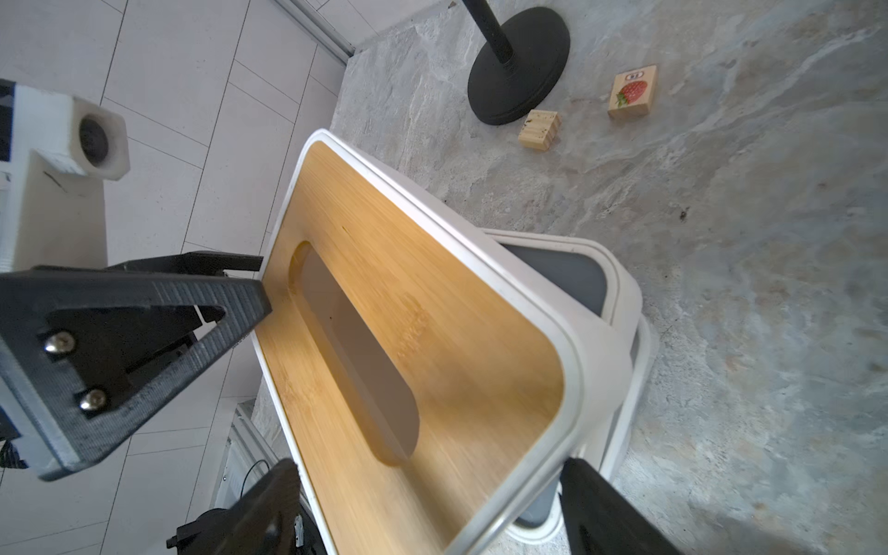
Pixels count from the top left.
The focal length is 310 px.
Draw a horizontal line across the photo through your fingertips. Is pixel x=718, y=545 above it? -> No.
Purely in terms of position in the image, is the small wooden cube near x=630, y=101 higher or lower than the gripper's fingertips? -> Higher.
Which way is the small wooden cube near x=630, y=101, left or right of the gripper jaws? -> Right.
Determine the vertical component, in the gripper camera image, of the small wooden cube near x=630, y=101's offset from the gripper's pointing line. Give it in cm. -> Up: 10.7 centimetres.
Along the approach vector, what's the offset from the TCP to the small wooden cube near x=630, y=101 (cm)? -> 23.8 centimetres.
